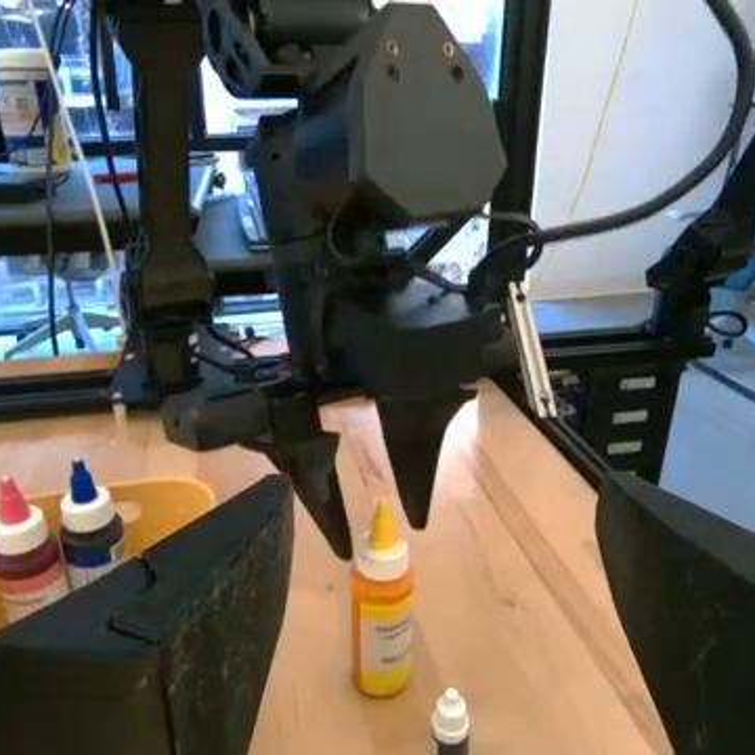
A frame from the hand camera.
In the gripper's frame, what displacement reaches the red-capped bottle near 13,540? 19.4 cm to the left; 14.1 cm down; 20.5 cm forward
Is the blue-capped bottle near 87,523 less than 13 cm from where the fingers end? no
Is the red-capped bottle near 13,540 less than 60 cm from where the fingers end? yes
